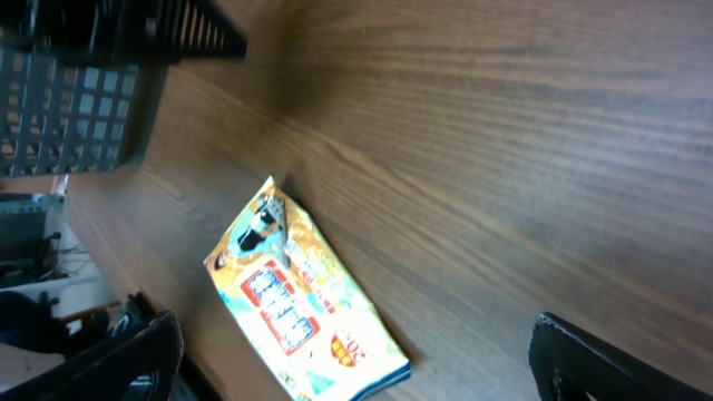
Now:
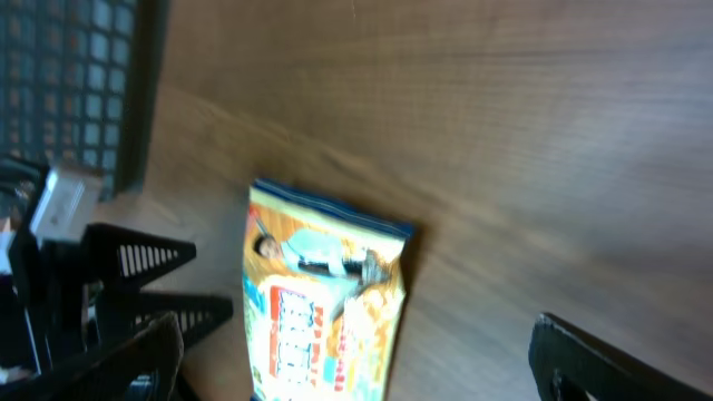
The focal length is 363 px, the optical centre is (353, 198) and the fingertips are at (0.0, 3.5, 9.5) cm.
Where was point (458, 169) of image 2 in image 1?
[445, 168]
